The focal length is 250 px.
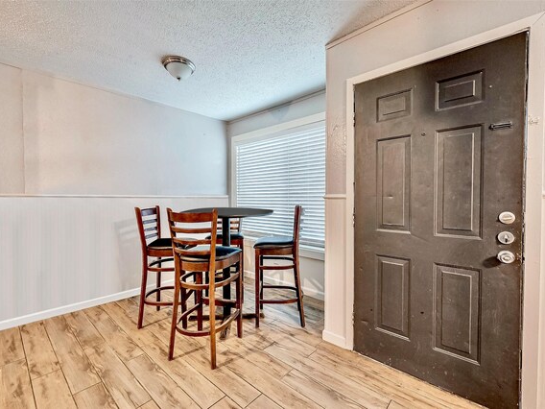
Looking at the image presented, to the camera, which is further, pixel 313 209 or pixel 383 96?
pixel 313 209

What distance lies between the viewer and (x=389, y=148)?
1.75m

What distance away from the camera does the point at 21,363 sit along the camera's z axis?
1.80 metres

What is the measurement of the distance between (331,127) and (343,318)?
1.54 meters

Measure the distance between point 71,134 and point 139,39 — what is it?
54.7 inches

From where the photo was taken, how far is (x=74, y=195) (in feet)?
8.73

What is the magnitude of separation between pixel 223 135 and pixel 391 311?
3455 mm

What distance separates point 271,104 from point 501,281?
298 centimetres

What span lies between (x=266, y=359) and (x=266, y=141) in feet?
8.93

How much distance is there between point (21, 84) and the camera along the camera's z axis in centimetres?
242

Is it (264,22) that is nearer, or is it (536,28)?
(536,28)

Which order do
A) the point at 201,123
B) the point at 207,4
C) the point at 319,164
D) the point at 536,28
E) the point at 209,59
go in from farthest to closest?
the point at 201,123
the point at 319,164
the point at 209,59
the point at 207,4
the point at 536,28

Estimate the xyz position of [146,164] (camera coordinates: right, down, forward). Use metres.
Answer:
(-1.62, -0.51, 3.25)

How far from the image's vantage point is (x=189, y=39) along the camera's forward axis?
203 cm

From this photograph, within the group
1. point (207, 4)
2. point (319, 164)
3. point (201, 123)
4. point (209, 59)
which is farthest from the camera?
point (201, 123)

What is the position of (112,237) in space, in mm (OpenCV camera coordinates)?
(-1829, 379, 2900)

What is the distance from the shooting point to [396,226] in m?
1.73

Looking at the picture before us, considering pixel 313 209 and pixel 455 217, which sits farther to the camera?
pixel 313 209

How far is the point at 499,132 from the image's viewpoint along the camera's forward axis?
1.36 meters

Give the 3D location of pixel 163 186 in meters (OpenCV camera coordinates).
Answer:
(-1.47, -0.24, 3.42)

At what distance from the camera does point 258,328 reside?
89.7 inches

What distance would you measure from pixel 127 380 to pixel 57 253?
65.2 inches

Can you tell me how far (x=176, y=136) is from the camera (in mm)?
3550
